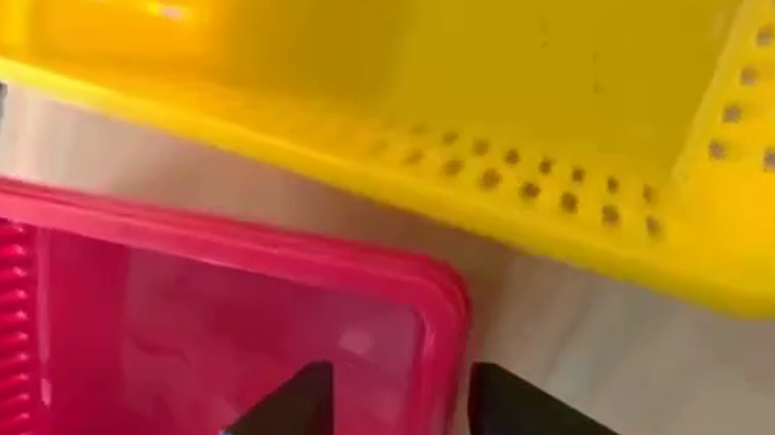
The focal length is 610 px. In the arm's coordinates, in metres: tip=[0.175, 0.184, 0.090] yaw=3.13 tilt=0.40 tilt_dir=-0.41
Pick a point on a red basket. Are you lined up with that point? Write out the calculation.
Red basket: at (34, 357)
Spot straight below the gripper: (498, 288)
Error right in the picture ~ -0.160 m
Error up in the picture ~ -0.029 m
Picture right, in the arm's axes = (cos(yaw), sin(yaw)) = (cos(3.13), sin(3.13)) = (-1.000, 0.012)
Picture up, in the arm's axes = (-sin(yaw), cos(yaw)) = (-0.012, -1.000)
Move = error right * picture right + error up * picture up = -0.160 * (-1.000, 0.012) + (-0.029) * (-0.012, -1.000) = (0.160, 0.027) m
New position = tip + move = (0.175, 0.184) + (0.160, 0.027) = (0.335, 0.211) m
Length of the move = sqrt(0.160**2 + 0.027**2) = 0.162 m
Lined up (within 0.02 m)? 0.162 >= 0.02, so no
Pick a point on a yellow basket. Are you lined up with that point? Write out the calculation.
Yellow basket: at (408, 57)
Spot straight below the gripper: (498, 288)
Error right in the picture ~ -0.026 m
Error up in the picture ~ 0.071 m
Picture right, in the arm's axes = (cos(yaw), sin(yaw)) = (cos(3.13), sin(3.13)) = (-1.000, 0.012)
Picture up, in the arm's axes = (-sin(yaw), cos(yaw)) = (-0.012, -1.000)
Move = error right * picture right + error up * picture up = -0.026 * (-1.000, 0.012) + 0.071 * (-0.012, -1.000) = (0.025, -0.071) m
New position = tip + move = (0.175, 0.184) + (0.025, -0.071) = (0.200, 0.113) m
Length of the move = sqrt(0.025**2 + (-0.071)**2) = 0.075 m
Lined up (within 0.02 m)? 0.075 >= 0.02, so no
